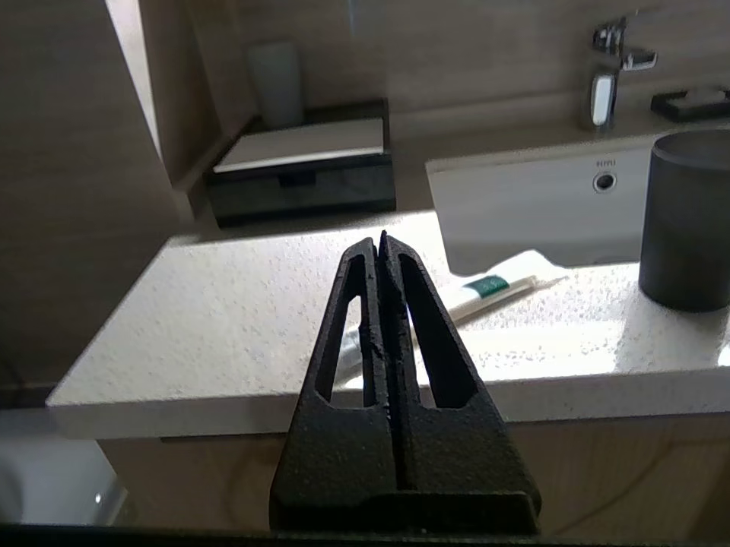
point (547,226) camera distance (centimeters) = 72
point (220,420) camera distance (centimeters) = 36
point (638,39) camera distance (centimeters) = 71
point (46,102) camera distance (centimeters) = 53
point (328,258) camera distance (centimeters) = 49
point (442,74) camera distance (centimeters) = 75
